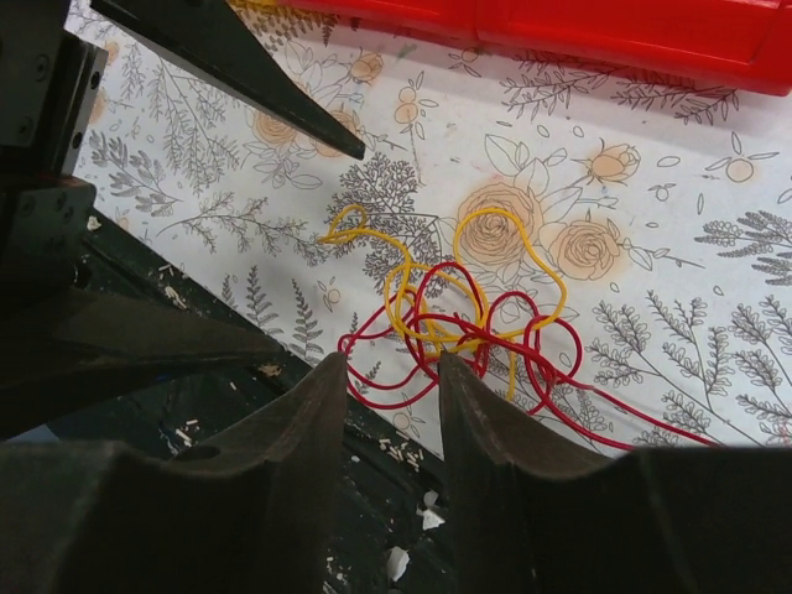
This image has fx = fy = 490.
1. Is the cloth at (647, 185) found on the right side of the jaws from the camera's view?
Yes.
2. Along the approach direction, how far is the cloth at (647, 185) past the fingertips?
8.8 centimetres.
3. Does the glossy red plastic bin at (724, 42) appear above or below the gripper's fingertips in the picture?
Above.
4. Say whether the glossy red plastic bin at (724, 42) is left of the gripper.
No.
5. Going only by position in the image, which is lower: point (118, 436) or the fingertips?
Point (118, 436).
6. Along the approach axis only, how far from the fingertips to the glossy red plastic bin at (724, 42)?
9.4 centimetres.
